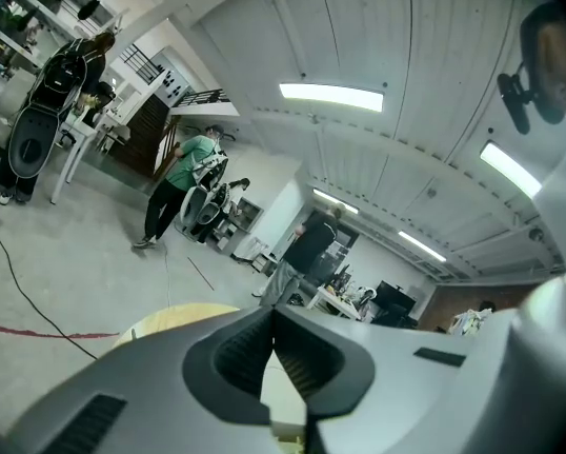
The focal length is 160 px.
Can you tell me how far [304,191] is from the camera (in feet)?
14.67

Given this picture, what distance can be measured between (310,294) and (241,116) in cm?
503.2

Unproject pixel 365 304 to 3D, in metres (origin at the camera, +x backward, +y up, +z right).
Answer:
(-2.811, -1.537, 1.659)

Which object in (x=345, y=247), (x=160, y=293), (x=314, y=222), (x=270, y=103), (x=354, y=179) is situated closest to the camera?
(x=160, y=293)

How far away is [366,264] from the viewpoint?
169.92 inches

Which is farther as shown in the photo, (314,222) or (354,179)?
(354,179)

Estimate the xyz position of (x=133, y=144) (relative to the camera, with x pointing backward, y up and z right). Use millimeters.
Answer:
(-2903, 2242, -3977)

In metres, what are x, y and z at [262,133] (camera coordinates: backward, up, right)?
(-3.459, 2.259, -0.464)

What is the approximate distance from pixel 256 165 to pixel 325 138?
2.09 m

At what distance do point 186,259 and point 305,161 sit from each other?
335.5cm

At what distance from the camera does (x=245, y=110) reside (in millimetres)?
2764

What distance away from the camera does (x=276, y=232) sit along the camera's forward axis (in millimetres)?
4298

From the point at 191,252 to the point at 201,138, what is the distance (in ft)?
5.60

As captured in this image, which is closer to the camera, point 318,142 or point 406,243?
point 318,142

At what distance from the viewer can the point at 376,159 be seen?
2.32 meters

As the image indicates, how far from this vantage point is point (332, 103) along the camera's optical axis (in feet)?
6.00

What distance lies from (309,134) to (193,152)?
2.18 m

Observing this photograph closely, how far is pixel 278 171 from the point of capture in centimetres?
380.4

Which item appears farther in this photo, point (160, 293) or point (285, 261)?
point (285, 261)

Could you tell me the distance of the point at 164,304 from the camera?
1013 millimetres

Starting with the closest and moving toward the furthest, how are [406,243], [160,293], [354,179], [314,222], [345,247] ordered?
[160,293], [314,222], [354,179], [406,243], [345,247]

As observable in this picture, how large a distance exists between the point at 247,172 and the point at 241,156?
0.73 metres

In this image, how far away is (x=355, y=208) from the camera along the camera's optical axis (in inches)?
133.50
